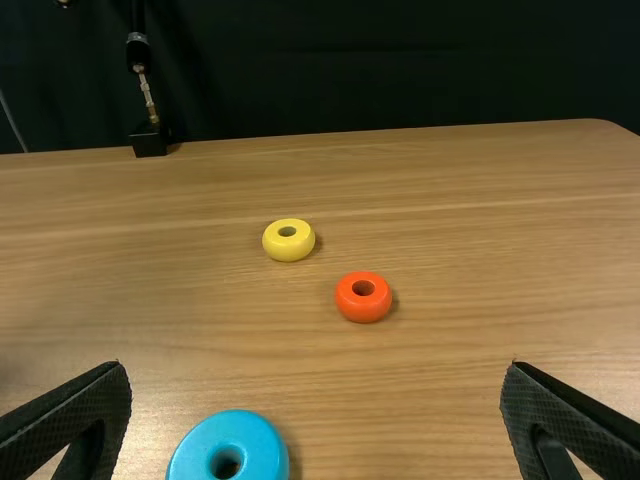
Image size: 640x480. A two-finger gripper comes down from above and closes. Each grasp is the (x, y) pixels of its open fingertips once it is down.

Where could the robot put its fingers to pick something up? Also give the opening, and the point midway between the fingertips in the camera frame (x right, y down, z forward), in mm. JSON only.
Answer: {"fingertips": [[321, 302], [404, 306]], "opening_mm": 64, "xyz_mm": [38, 49, 302]}

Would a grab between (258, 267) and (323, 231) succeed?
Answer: Yes

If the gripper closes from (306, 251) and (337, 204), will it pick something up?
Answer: No

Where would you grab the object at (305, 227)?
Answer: [[251, 250], [326, 242]]

